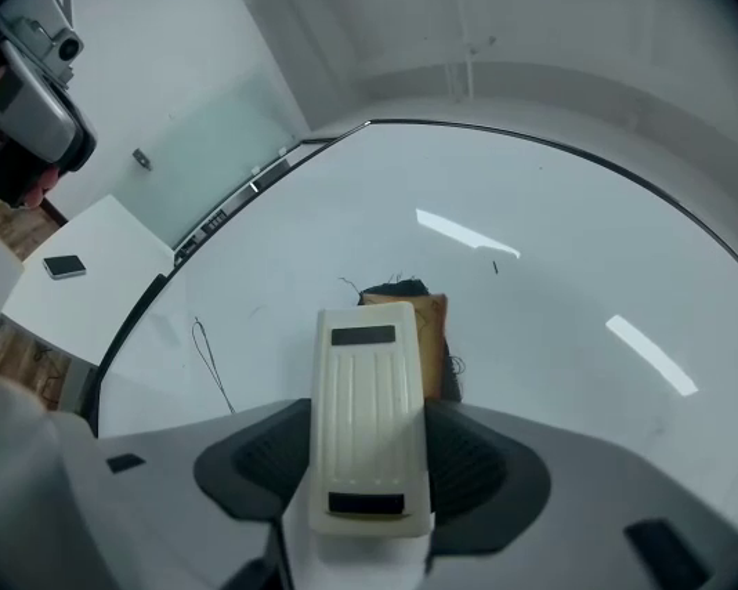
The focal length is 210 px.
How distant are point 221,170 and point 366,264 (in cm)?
224.9

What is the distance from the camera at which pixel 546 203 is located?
15.1 cm

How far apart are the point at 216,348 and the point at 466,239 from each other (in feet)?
0.810

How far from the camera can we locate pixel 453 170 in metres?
0.215

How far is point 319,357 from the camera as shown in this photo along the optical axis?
0.322 ft

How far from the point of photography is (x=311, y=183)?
30.3cm

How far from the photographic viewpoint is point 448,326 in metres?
0.125

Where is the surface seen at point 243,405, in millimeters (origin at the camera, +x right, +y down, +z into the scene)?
(-95, 84, 133)

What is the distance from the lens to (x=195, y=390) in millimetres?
152

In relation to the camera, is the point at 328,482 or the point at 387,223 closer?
the point at 328,482

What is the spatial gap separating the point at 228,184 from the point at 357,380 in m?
2.338

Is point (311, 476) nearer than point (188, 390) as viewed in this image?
Yes

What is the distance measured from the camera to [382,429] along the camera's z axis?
0.265 ft

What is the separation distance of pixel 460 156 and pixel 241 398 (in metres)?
0.349

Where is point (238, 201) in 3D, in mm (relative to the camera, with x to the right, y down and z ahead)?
(-1297, -947, 1787)

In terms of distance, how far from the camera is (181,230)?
5.123 ft

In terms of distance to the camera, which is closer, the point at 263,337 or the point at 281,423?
the point at 281,423

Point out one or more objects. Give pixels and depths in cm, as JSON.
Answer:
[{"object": "dark scribble", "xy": [397, 285], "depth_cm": 12.7}]
